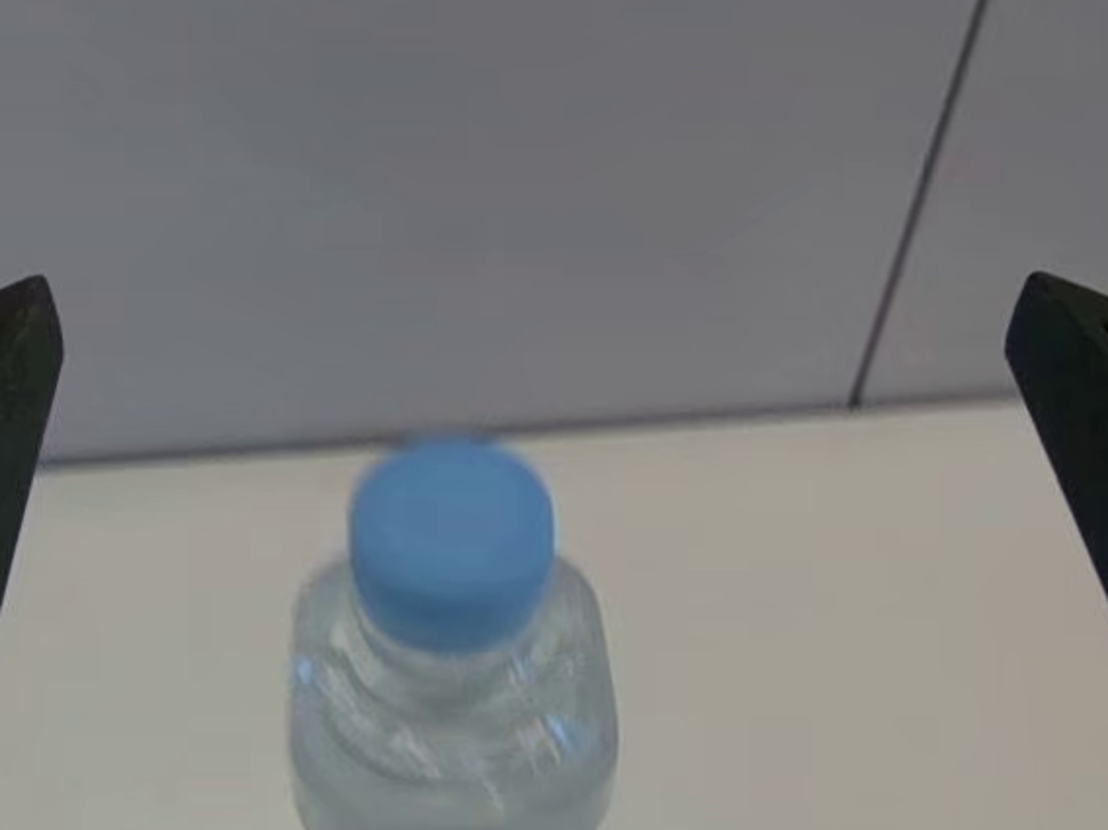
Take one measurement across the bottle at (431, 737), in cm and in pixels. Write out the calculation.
Actual size ≈ 5.8 cm
Edge pixels: (291, 750), (614, 721)
Size in pixels = √((614 - 291)² + (750 - 721)²) = 324 px
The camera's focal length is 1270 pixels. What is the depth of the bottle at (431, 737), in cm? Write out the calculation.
Depth = focal length · actual size / size in pixels = 1270 · 5.8 / 324 = 22.7 cm
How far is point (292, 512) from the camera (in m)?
0.42
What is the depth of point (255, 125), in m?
0.35
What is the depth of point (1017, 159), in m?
0.38
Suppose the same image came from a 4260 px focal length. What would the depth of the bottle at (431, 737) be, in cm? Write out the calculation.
Depth = focal length · actual size / size in pixels = 4260 · 5.8 / 324 = 76.3 cm
